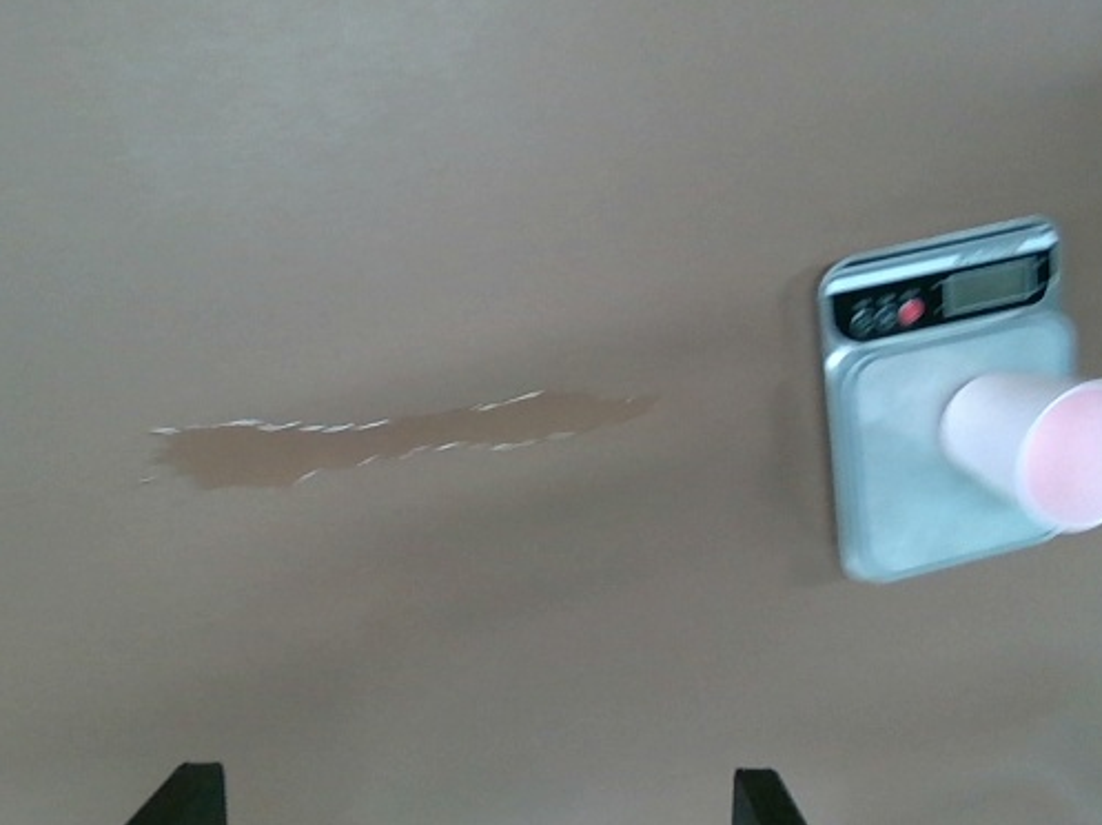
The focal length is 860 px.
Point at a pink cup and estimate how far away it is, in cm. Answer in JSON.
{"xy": [1069, 446], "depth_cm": 41.9}
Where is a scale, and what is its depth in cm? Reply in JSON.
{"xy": [921, 318], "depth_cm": 49.3}
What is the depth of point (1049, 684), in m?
0.612
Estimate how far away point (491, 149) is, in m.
0.452
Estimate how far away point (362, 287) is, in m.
0.463
